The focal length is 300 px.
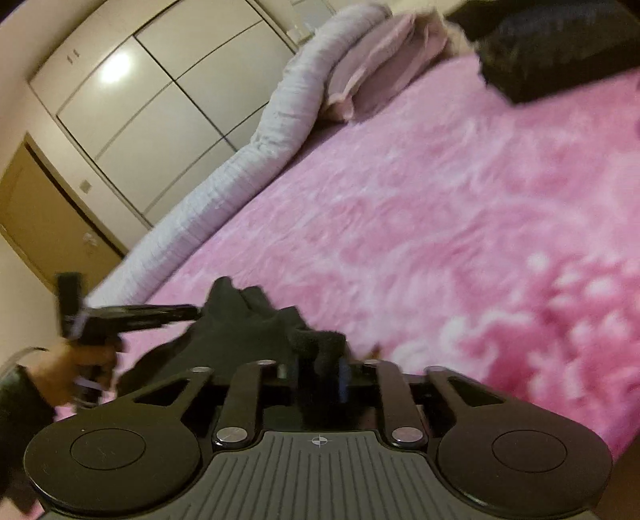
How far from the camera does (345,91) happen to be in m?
0.569

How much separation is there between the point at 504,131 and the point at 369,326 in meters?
0.221

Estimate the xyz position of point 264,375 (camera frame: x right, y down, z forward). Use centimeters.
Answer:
(-1.9, 3.1, 9.1)

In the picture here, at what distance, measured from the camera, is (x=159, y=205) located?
1842 mm

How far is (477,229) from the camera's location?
16.6 cm

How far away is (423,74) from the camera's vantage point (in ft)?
1.876

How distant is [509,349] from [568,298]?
0.122 feet

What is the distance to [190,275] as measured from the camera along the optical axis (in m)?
0.569

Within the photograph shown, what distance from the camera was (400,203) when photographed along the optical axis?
246mm

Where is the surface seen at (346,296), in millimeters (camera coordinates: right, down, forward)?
(16, 12, 207)

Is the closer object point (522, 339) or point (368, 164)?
point (522, 339)

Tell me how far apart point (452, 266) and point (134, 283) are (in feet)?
2.693

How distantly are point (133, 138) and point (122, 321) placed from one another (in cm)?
197.2

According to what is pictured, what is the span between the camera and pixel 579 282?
0.099m

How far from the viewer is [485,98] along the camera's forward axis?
0.289 meters

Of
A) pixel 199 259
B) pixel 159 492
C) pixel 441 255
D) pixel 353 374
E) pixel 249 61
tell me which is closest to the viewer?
pixel 159 492

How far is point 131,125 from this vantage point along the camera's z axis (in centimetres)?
151.6

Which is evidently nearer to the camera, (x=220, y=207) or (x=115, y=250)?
(x=220, y=207)

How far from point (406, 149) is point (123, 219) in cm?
216.2

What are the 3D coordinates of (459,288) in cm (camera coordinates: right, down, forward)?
(7.2, 0.5, 14.7)

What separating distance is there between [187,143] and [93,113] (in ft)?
2.640

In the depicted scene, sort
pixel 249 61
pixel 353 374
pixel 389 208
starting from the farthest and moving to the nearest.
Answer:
pixel 249 61 > pixel 389 208 > pixel 353 374

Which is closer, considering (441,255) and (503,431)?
(503,431)
